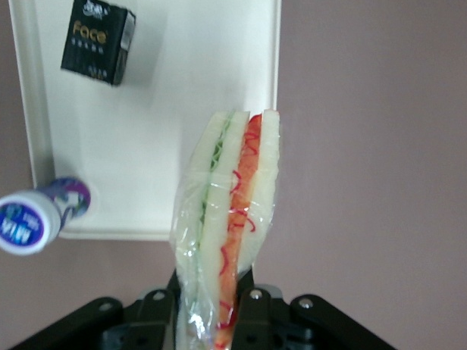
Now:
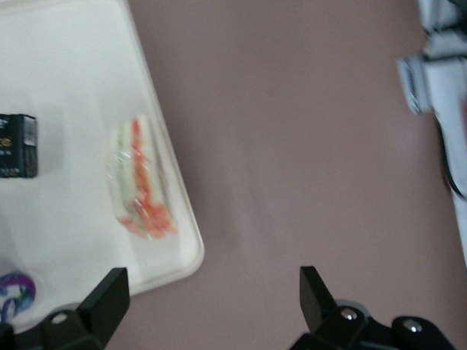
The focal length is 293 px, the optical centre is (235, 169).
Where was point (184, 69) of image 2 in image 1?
[320, 11]
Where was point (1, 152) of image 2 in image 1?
[93, 48]
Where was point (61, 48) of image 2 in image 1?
out of view
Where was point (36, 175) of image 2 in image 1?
[120, 83]
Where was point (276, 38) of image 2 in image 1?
[446, 5]
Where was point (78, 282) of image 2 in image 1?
[132, 207]
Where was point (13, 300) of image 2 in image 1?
[71, 208]
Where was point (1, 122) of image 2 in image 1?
[101, 11]
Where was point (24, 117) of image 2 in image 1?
[127, 13]
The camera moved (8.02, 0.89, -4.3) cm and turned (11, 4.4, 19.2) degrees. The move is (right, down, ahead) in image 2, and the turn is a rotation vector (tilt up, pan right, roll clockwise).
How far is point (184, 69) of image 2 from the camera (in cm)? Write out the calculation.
In image 1: (320, 11)
Lens distortion: small
With the camera's turn undone = (320, 11) rotated by (-11, -4.4, -19.2) degrees = (248, 65)
Shift in x = 248 - 184 = 64 px
Pixels from centre = 248 - 235 = 13 px
Depth = (focal length * move right - pixels from centre * move ahead) / shift = (293 * 8.02 - 13 * (-4.3)) / 64 = (2349.86 - (-55.9)) / 64 = 2405.76 / 64 = 37.6 cm
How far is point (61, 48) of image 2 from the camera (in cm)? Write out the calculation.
In image 1: out of view, so can't triangulate
Depth by eye ≈ 35.4 cm
